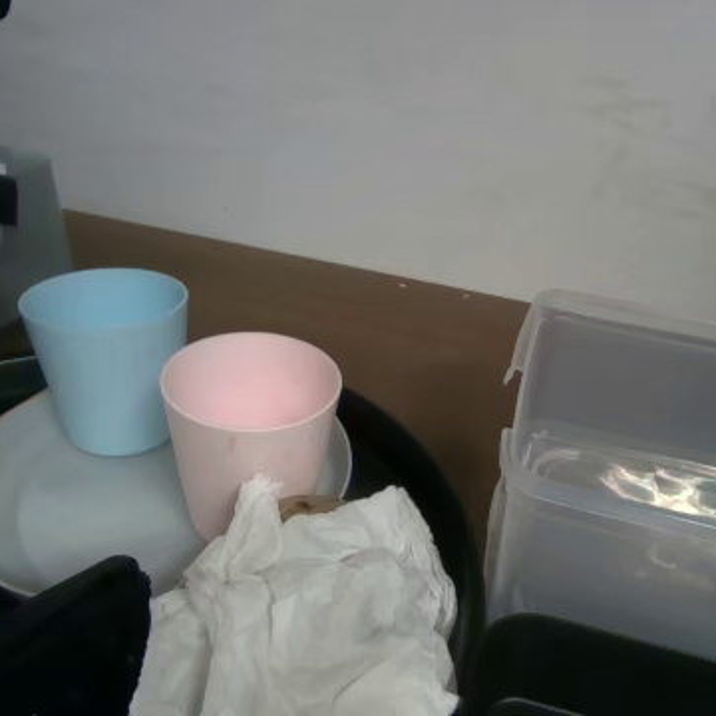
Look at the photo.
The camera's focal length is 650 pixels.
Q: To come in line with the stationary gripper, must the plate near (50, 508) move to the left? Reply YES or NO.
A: NO.
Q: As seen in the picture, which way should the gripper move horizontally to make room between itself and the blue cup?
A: Right.
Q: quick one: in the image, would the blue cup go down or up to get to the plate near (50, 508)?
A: Down.
